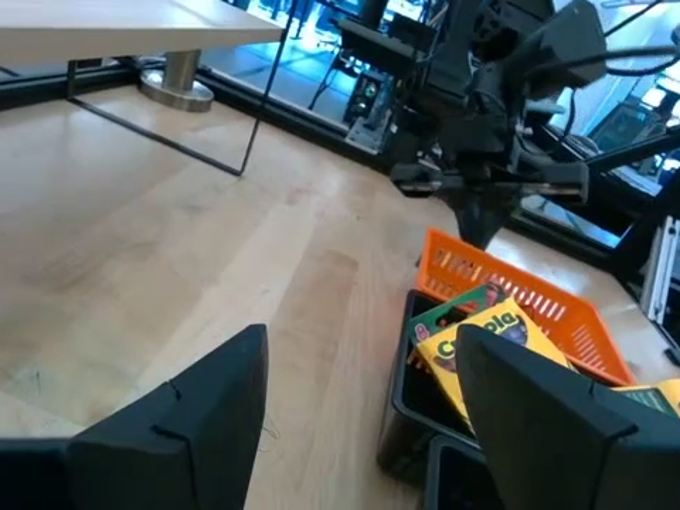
Relative to where the hand is now, is the orange tray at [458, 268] left or right? -> right
Could you work out how far sideways the hand needs to shift to line up with the yellow-and-green crayon box at [502, 319]? -> right 9.7cm
how far do I still have to push forward to be even with the orange tray -> roughly 26.3cm
